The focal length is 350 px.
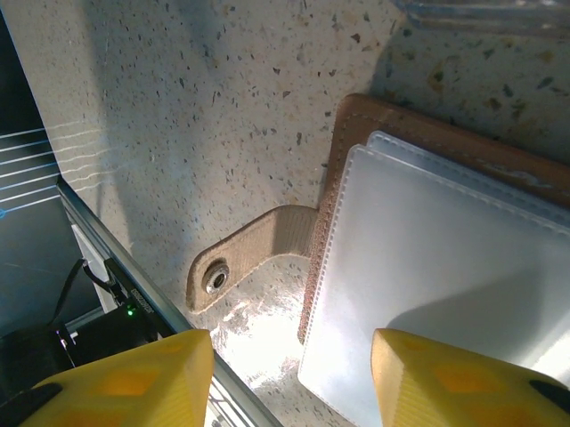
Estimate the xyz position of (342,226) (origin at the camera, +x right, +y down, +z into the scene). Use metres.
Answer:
(0.016, 0.003, 0.099)

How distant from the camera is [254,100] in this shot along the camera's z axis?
0.122m

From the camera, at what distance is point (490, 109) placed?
0.069 metres

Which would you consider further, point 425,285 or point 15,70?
point 15,70

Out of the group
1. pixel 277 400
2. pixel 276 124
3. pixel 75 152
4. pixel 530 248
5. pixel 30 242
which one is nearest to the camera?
pixel 530 248

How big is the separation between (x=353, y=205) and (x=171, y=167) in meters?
0.134

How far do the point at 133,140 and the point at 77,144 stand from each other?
16.6 cm

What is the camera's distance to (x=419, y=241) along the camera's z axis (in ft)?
0.267

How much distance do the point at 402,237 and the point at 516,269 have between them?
24 millimetres

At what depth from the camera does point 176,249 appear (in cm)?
24.2

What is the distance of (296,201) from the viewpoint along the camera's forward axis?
12.5 cm

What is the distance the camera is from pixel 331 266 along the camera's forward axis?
4.28 inches

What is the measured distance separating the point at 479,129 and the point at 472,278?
0.032 meters

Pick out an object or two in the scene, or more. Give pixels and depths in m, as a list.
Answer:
- short strap (268, 241): 0.116 m
- metal snap (215, 278): 0.101 m

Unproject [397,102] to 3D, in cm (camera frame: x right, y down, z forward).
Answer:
(2.7, -2.7, 8.3)

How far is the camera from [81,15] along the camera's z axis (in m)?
0.212

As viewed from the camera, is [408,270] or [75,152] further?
[75,152]

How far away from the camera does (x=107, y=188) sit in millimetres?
324
